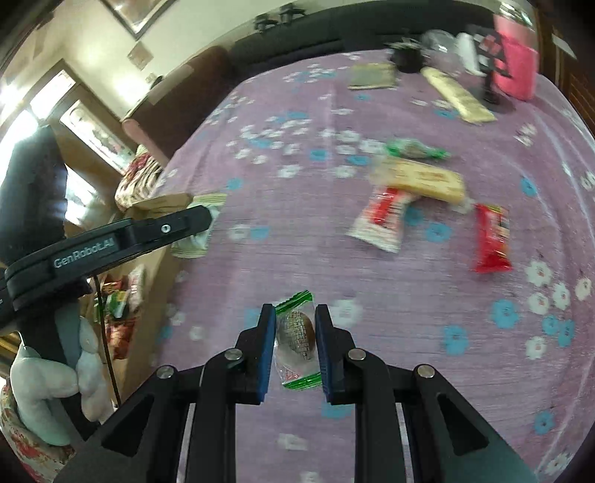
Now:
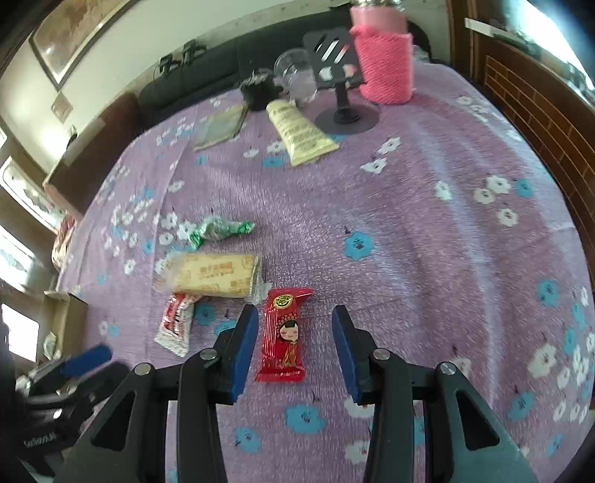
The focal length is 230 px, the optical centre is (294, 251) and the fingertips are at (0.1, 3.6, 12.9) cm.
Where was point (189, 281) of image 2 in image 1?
[407, 178]
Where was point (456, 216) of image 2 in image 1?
[575, 187]
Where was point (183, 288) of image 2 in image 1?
[403, 183]
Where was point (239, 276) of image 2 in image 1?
[454, 185]
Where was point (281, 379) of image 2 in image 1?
[496, 272]
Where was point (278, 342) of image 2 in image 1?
[498, 239]
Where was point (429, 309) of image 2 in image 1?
[566, 241]
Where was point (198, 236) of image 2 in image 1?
[396, 150]
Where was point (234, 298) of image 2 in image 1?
[447, 203]
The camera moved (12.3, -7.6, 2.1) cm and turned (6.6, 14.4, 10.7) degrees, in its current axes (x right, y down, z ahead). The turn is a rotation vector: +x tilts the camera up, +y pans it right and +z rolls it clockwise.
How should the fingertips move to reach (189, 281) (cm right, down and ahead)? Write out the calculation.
In image 1: (407, 178)
Lens distortion: too large to triangulate
Depth by eye ≈ 16.8 cm
Right of the camera ≈ -8.4 cm
Down from the camera ≈ 2.4 cm
Offset = (right, down, depth) − fingertips = (-8.4, 2.4, 16.8) − (0.1, 3.6, 12.9) = (-8.5, -1.2, 3.9) cm
Would closing now pinch that exact spot? no
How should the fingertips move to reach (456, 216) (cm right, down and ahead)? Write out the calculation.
In image 1: (575, 187)
Lens distortion: too large to triangulate
Depth by eye ≈ 13.9 cm
Right of the camera ≈ 12.1 cm
Down from the camera ≈ -2.6 cm
Offset = (right, down, depth) − fingertips = (12.1, -2.6, 13.9) − (0.1, 3.6, 12.9) = (12.0, -6.2, 1.0) cm
Would closing now pinch that exact spot? no
